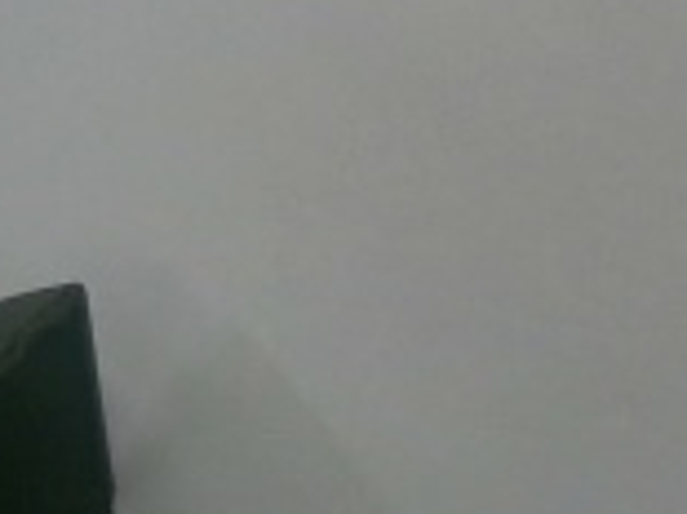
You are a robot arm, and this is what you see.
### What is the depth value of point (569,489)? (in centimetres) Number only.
9.3

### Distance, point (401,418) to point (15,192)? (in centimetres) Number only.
5.3

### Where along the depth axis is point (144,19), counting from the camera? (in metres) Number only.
0.127

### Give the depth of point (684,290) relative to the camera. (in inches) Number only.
4.0

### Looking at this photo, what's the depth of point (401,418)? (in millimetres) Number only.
99

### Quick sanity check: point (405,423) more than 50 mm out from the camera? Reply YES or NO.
YES

